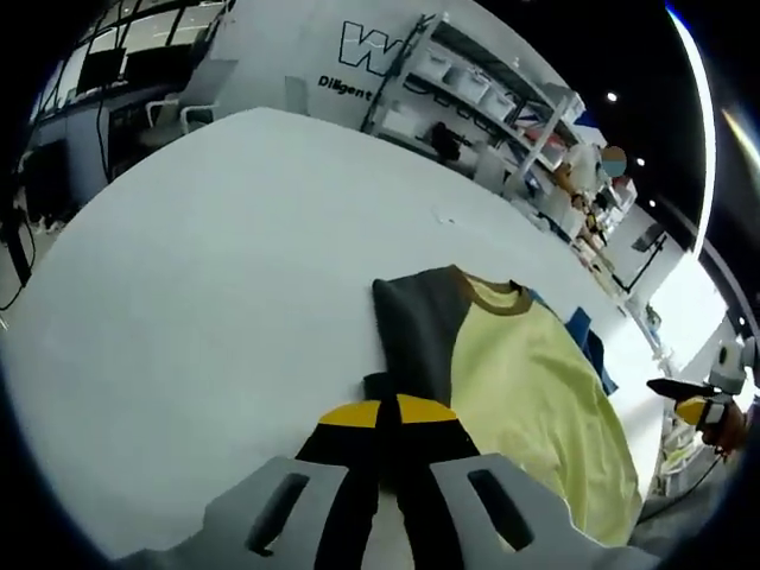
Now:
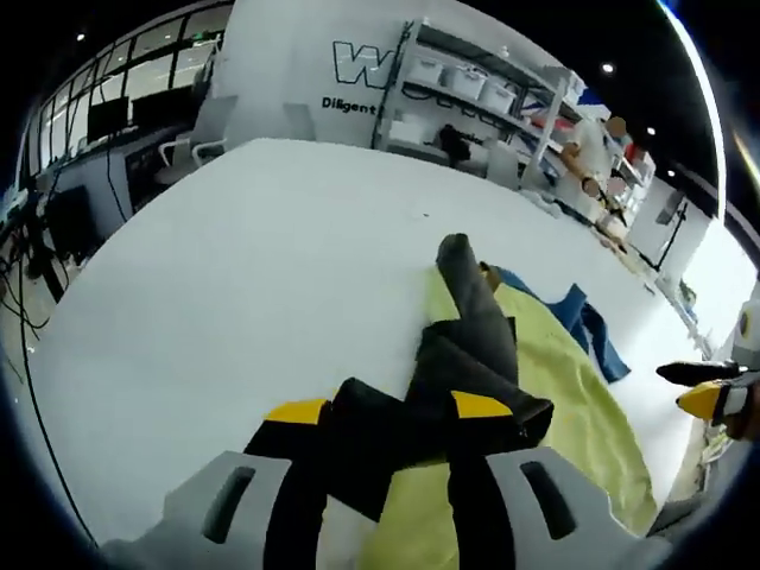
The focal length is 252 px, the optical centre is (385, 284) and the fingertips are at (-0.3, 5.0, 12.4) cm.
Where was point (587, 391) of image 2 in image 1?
[597, 404]
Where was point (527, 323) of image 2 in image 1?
[553, 342]
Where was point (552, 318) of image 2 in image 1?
[570, 339]
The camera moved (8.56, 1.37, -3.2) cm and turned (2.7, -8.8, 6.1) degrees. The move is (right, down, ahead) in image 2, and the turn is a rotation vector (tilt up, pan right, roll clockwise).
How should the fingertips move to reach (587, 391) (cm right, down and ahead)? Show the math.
Match in image 1: (597, 404)
Lens distortion: too large to triangulate
Depth by eye ≈ 17.9 cm
Right of the camera ≈ 20.8 cm
Down from the camera ≈ 11.0 cm
Offset = (right, down, depth) − fingertips = (20.8, 11.0, 17.9) − (-0.3, 5.0, 12.4) = (21.1, 6.0, 5.5) cm
Between the fingers? no
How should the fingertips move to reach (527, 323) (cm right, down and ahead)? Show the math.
Match in image 1: (553, 342)
Lens distortion: too large to triangulate
Depth by eye ≈ 23.8 cm
Right of the camera ≈ 15.3 cm
Down from the camera ≈ 4.2 cm
Offset = (right, down, depth) − fingertips = (15.3, 4.2, 23.8) − (-0.3, 5.0, 12.4) = (15.6, -0.8, 11.4) cm
Between the fingers? no
